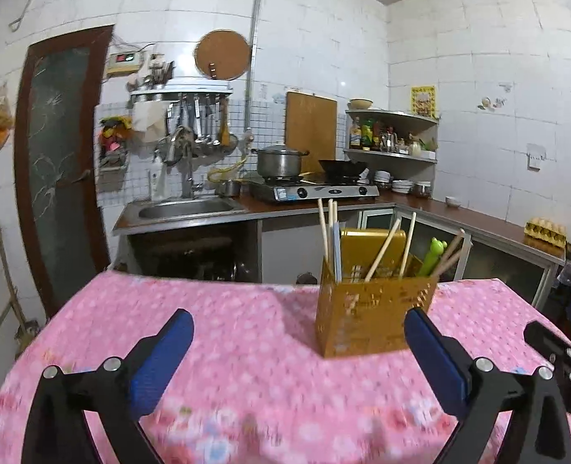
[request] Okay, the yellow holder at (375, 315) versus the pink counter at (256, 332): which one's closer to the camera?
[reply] Checking the yellow holder at (375, 315) against the pink counter at (256, 332), the one with less depth is the yellow holder.
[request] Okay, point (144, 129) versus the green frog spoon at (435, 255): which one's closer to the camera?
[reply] Checking point (144, 129) against the green frog spoon at (435, 255), the one with less depth is the green frog spoon at (435, 255).
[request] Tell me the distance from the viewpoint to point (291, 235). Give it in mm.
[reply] Point (291, 235) sits 1266 millimeters from the camera.
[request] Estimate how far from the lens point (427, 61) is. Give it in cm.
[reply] From where the picture was taken, point (427, 61) is about 156.0 centimeters away.
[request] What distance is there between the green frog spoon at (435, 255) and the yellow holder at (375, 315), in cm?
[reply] The segment joining the green frog spoon at (435, 255) and the yellow holder at (375, 315) has a length of 11.3 centimeters.
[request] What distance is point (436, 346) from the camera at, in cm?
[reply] The distance from the camera to point (436, 346) is 7.3 centimeters.
